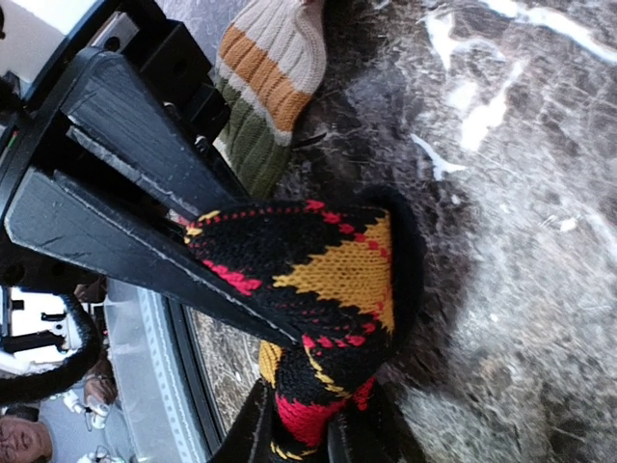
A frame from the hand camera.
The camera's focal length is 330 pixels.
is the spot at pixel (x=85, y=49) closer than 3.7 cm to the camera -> no
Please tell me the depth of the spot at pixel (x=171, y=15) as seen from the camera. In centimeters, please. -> It's 28.1 cm away.
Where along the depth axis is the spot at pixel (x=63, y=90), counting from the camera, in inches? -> Roughly 2.5 in.
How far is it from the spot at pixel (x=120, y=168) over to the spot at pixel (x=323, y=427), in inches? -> That's roughly 2.9 in.
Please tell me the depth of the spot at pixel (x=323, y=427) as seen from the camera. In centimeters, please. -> Depth: 6.6 cm.
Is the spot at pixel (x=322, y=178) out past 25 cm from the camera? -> no
